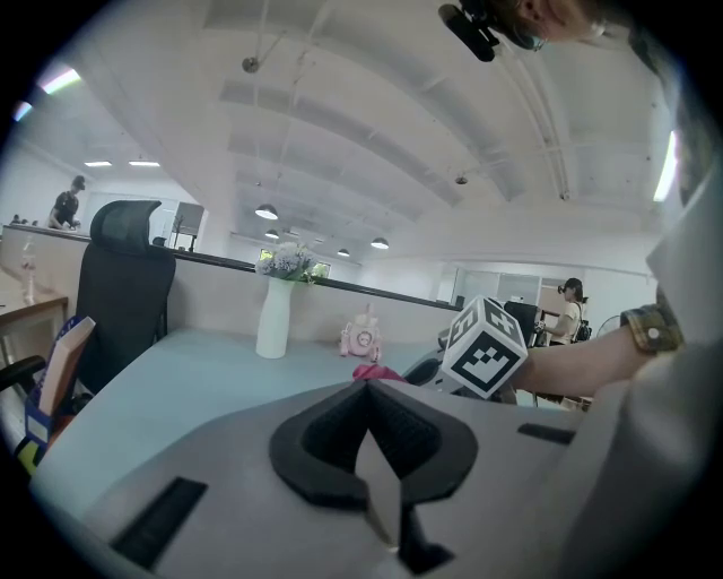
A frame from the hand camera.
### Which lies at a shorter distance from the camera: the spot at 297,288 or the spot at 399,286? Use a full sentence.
Comparing the spot at 297,288 and the spot at 399,286, the smaller distance from the camera belongs to the spot at 297,288.

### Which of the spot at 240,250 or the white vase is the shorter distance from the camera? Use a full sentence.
Depth-wise, of the spot at 240,250 and the white vase, the nearer is the white vase.

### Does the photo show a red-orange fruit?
No.

